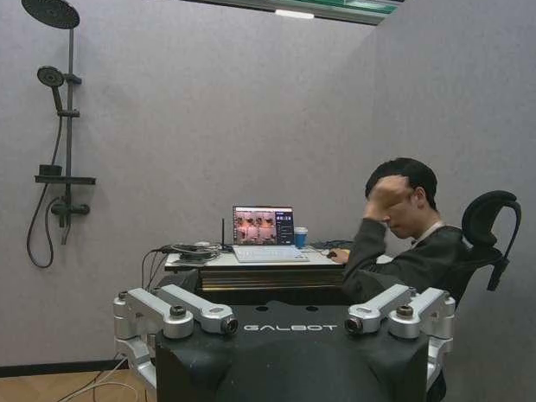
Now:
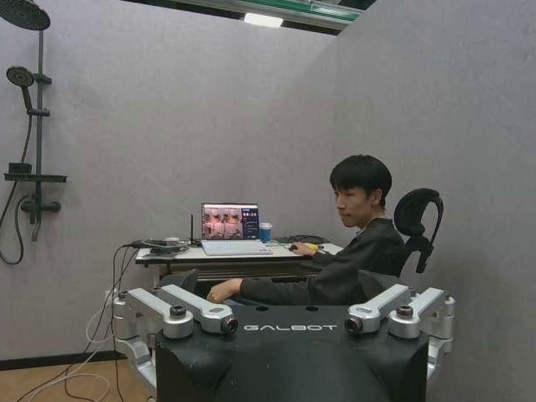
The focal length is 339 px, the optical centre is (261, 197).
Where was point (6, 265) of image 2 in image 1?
[36, 268]
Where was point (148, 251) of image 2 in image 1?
[177, 256]
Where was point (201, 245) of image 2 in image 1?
[232, 251]
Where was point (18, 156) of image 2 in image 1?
[49, 157]
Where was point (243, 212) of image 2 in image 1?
[277, 215]
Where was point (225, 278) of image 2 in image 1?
[258, 287]
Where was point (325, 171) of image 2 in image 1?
[364, 172]
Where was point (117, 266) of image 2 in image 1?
[145, 272]
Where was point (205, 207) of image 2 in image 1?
[237, 210]
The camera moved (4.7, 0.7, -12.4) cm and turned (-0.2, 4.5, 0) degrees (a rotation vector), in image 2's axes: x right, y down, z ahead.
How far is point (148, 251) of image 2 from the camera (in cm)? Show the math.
Same point in image 1: (177, 256)
Lens distortion: small
With the camera's turn undone = (177, 256) rotated by (0.2, -4.5, 0) degrees = (148, 256)
Parallax in y = 256 − 251 = 5 px, too small to triangulate
Depth by eye ≈ 173.6 cm
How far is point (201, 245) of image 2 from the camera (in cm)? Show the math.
Same point in image 1: (232, 251)
Lens distortion: small
With the camera's turn undone = (232, 251) rotated by (0.2, -4.5, 0) degrees = (205, 250)
Parallax in y = 250 − 245 = 5 px, too small to triangulate
Depth by eye ≈ 191.5 cm
